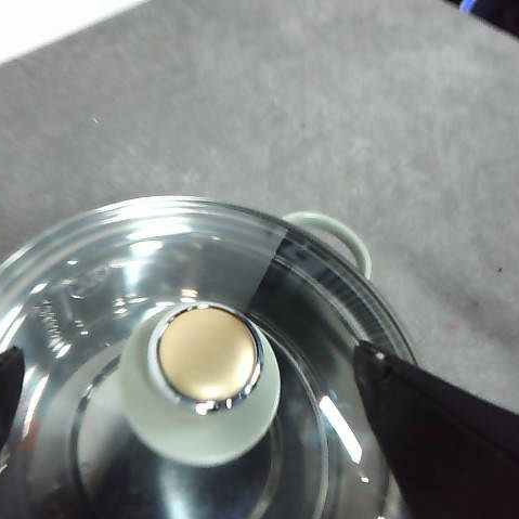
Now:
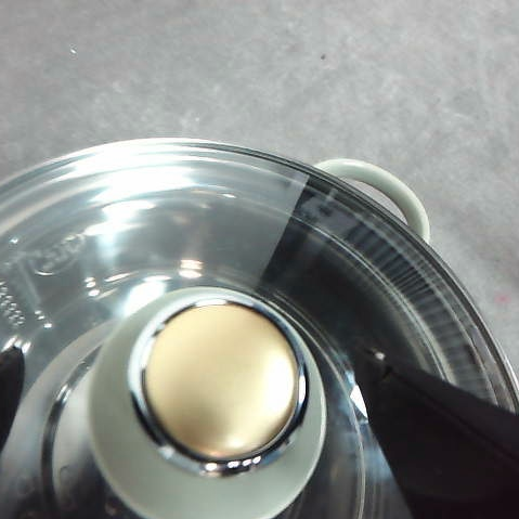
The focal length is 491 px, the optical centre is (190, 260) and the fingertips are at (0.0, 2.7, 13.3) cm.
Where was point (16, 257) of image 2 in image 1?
[60, 282]
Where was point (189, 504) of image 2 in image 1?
[187, 437]
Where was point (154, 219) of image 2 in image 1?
[162, 256]
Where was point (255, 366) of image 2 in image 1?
[229, 346]
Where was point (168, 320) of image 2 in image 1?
[175, 315]
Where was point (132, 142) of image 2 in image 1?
[147, 199]
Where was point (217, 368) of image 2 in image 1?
[204, 347]
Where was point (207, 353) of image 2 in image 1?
[198, 337]
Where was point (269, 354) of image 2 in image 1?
[238, 339]
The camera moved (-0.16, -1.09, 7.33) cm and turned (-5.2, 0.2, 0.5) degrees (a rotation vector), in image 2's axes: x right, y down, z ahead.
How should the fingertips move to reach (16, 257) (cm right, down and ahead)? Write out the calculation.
Same point in image 1: (60, 282)
Lens distortion: small
Corrected for the turn = (60, 282) rotated by (5.2, -0.2, -0.5) degrees = (58, 239)
Disparity in x = 58 - 16 = 42 px
Pixels from centre = 58 - 190 = -132 px
Depth = (focal length * move right - pixels from centre * move ahead) / disparity = (491 * (-0.16) - (-132) * 7.33) / 42 = (-78.56 - (-967.56)) / 42 = 889 / 42 = 21.2 cm
Right of the camera = (x - centre x) * depth / focal length = (16 - 190) * 21.2 / 491 = -7.5 cm
Down from the camera = (y - centre y) * depth / focal length = (257 - 260) * 21.2 / 491 = -0.1 cm
From the fingertips = (right, down, depth) - fingertips = (-7.5, -0.1, 21.2) - (0.0, 2.7, 13.3) = (-7.5, -2.8, 7.9) cm
Would closing now pinch that exact spot? no
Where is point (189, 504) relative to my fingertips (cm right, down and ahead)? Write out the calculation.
Same point in image 1: (187, 437)
Lens distortion: small
Corrected for the turn = (187, 437) rotated by (5.2, -0.2, -0.5) degrees = (187, 388)
Disparity in y = 388 - 504 = -116 px
Pixels from centre = 388 - 260 = 128 px
Depth = (focal length * move down - pixels from centre * move ahead) / disparity = (491 * (-1.09) - 128 * 7.33) / (-116) = (-535.19 - 938.24) / (-116) = -1473.43 / (-116) = 12.7 cm
Right of the camera = (x - centre x) * depth / focal length = (189 - 190) * 12.7 / 491 = 0.0 cm
Down from the camera = (y - centre y) * depth / focal length = (504 - 260) * 12.7 / 491 = 6.3 cm
From the fingertips = (right, down, depth) - fingertips = (0.0, 6.3, 12.7) - (0.0, 2.7, 13.3) = (0.0, 3.6, -0.6) cm
Would closing now pinch that exact spot? no
